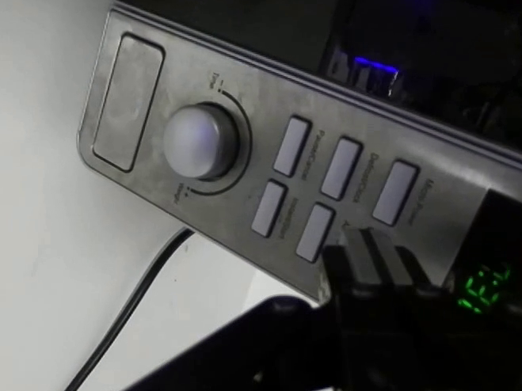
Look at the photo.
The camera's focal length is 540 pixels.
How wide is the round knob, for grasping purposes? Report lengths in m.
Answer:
0.031 m
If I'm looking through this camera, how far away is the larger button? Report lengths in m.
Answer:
0.190 m
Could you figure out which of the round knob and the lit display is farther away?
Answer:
The round knob
